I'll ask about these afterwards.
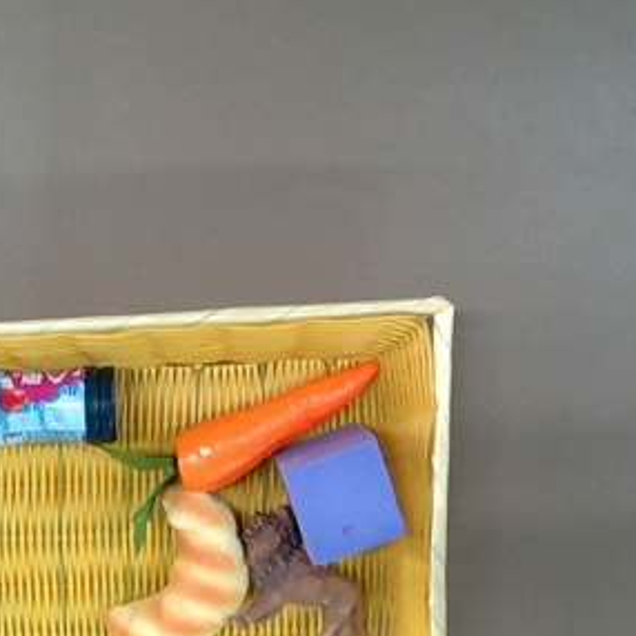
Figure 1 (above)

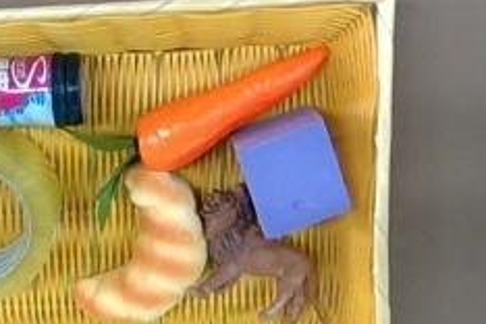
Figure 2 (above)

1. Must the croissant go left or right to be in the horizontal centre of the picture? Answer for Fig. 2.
Right.
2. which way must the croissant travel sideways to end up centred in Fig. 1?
Right.
